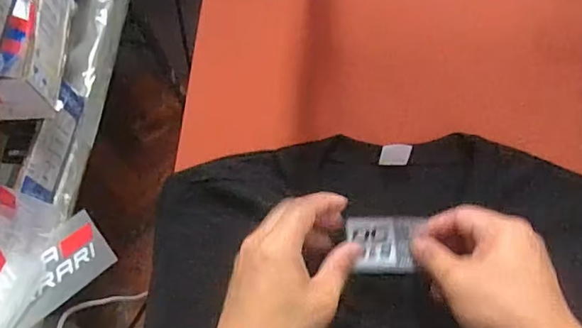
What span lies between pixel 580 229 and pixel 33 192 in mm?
565

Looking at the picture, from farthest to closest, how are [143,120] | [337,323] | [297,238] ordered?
[143,120] → [337,323] → [297,238]

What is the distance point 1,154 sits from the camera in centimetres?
67.3

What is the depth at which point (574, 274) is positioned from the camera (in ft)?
1.525

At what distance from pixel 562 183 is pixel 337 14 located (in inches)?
11.00

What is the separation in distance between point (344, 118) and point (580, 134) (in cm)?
22.4

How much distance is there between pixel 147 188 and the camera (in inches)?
39.49

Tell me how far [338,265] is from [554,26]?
14.71 inches

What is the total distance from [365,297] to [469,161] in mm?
162

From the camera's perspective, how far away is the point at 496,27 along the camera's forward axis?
57.4 cm

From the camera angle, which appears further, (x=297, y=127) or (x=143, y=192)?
(x=143, y=192)

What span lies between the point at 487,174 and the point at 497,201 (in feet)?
0.089

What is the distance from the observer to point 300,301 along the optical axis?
0.362m

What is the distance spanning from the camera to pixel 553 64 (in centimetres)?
54.5

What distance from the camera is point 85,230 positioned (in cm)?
67.3

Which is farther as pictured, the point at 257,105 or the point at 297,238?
the point at 257,105

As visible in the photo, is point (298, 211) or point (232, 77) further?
point (232, 77)

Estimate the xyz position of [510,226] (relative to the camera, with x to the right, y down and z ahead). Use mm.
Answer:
(156, 44, 377)

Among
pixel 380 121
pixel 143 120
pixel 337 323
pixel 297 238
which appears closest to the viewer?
pixel 297 238

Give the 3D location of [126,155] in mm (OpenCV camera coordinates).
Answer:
(-304, -16, 983)

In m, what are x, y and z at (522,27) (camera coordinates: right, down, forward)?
(0.248, -0.147, 0.572)

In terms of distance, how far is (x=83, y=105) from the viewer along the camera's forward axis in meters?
0.700

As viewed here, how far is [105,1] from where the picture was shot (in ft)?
2.501
